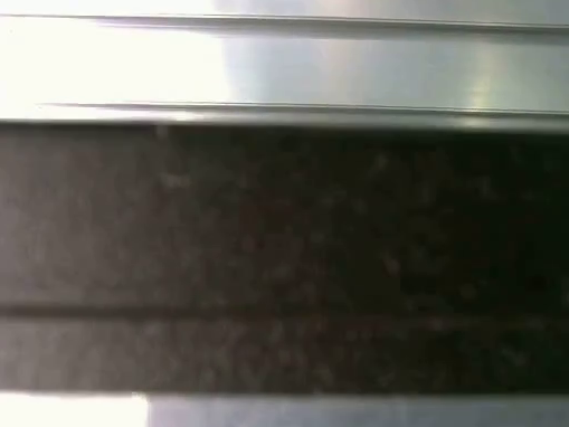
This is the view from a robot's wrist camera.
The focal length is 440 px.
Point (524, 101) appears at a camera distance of 0.193 m.
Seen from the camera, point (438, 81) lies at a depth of 0.196 m.
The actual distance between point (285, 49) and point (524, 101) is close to 0.110 m.
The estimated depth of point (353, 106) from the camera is 0.197 m.
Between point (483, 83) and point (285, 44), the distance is 0.090 m.
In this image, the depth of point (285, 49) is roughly 0.200 m.
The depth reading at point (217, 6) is 0.202 m.
